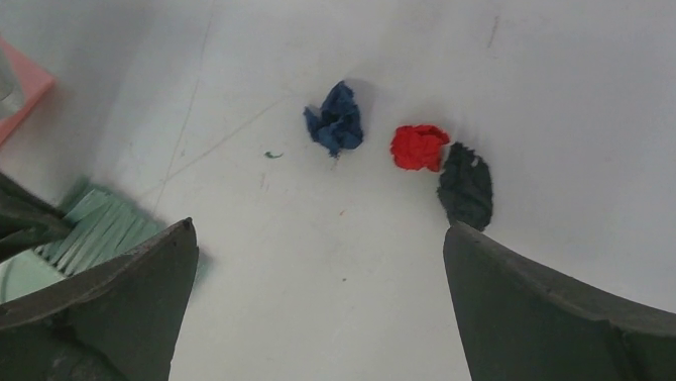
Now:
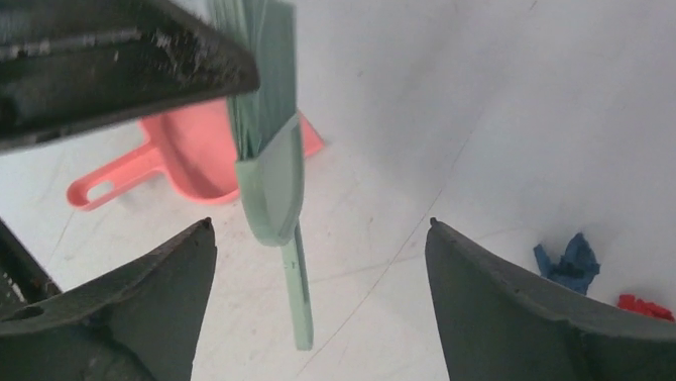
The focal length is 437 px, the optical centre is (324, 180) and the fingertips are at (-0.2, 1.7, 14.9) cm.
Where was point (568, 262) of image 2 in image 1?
[326, 110]
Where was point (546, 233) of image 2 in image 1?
[312, 95]
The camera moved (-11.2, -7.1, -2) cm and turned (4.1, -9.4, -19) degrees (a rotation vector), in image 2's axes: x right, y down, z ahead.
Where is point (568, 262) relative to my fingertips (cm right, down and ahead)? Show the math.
In image 1: (326, 110)
Lens distortion: small
Without the rotation = (326, 110) rotated by (-4.1, 9.4, 19) degrees = (415, 157)
Disparity in x = 415 − 568 = -153 px
Pixels from centre = 415 − 324 = 91 px
Depth = (focal length × move right − pixels from centre × move ahead) / disparity = (437 × (-11.2) − 91 × (-2)) / (-153) = (-4894.4 − (-182)) / (-153) = -4712.4 / (-153) = 30.8 cm
Right of the camera ≈ 17.4 cm
Down from the camera ≈ 5.8 cm
From the fingertips = (right, down, depth) − fingertips = (17.4, 5.8, 30.8) − (-0.2, 1.7, 14.9) = (17.6, 4.1, 15.9) cm
Would closing now pinch that exact spot? no
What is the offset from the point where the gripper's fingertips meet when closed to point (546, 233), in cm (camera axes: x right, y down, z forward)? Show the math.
In image 1: (312, 95)
Lens distortion: small
Without the rotation = (312, 95) rotated by (-4.1, 9.4, 19) degrees = (406, 138)
Disparity in x = 406 − 546 = -140 px
Pixels from centre = 406 − 324 = 82 px
Depth = (focal length × move right − pixels from centre × move ahead) / disparity = (437 × (-11.2) − 82 × (-2)) / (-140) = (-4894.4 − (-164)) / (-140) = -4730.4 / (-140) = 33.8 cm
Right of the camera ≈ 17.3 cm
Down from the camera ≈ 4.2 cm
From the fingertips = (right, down, depth) − fingertips = (17.3, 4.2, 33.8) − (-0.2, 1.7, 14.9) = (17.5, 2.5, 18.9) cm
Would closing now pinch that exact spot? no
